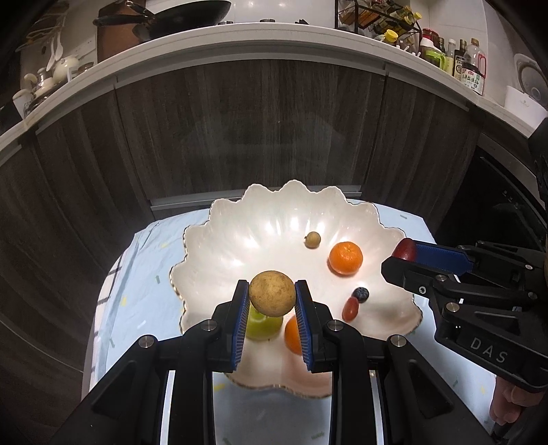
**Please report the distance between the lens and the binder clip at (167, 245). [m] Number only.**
no binder clip in this image

**Identify whichever of the desk at (130, 274) and pixel (230, 109) lies farther from the camera.**
pixel (230, 109)

**Estimate depth: the big white bowl at (240, 233). [m] Number only.**
0.296

**does pixel (352, 310) sit closer to the lens than the round brown fruit at (272, 293) does**
no

**Range to pixel (383, 160)? [m] Number only.**
0.480

**What's the camera depth reading for the blue berry? [m] Number only.**
0.237

